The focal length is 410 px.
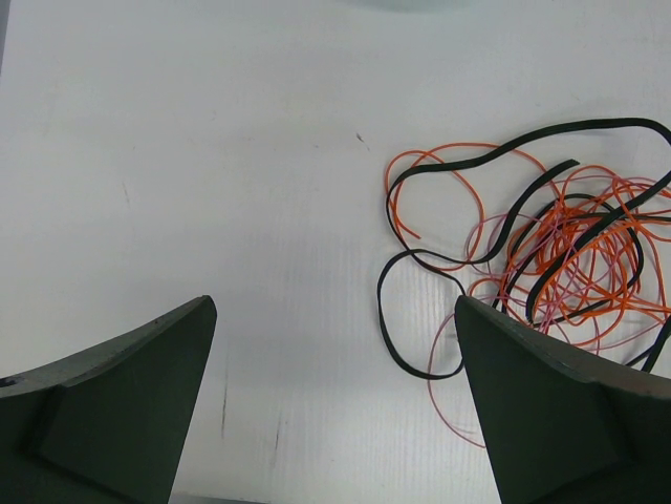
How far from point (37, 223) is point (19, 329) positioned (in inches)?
3.21

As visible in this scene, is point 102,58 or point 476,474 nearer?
point 476,474

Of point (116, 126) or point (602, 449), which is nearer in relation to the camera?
point (602, 449)

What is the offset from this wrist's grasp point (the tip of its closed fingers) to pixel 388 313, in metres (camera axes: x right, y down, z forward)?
(0.038, 0.022, 0.146)

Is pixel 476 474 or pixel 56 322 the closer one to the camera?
pixel 476 474

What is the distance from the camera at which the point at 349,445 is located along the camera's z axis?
11.43 inches

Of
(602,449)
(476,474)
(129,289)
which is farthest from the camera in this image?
(129,289)

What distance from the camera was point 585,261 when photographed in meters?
0.29

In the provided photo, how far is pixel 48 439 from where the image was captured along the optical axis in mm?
66

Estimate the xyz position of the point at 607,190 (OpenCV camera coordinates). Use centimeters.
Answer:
(19.5, -4.9, 29.4)

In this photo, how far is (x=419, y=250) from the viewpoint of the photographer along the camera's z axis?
0.29m

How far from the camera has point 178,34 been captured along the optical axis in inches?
12.60

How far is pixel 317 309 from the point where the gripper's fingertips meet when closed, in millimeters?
151

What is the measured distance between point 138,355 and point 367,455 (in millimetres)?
236

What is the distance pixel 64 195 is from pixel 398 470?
0.32 m

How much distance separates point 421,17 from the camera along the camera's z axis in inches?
12.27

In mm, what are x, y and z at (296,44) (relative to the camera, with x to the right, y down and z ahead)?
(-32, -164, 315)

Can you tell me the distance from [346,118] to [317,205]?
7.0cm

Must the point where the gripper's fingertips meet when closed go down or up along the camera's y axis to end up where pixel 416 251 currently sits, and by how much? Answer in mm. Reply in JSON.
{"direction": "up", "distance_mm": 22}

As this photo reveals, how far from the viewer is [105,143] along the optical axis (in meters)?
0.32

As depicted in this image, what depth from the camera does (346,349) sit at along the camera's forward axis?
29.5 cm

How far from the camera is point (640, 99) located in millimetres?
299

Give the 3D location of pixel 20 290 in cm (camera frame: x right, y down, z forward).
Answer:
(-24.3, 2.4, 31.1)

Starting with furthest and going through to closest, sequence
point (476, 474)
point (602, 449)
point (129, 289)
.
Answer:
1. point (129, 289)
2. point (476, 474)
3. point (602, 449)

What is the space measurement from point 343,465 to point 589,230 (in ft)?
0.75

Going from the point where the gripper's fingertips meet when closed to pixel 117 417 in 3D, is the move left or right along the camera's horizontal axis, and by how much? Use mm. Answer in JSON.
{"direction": "left", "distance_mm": 45}

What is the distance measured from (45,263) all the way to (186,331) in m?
0.26
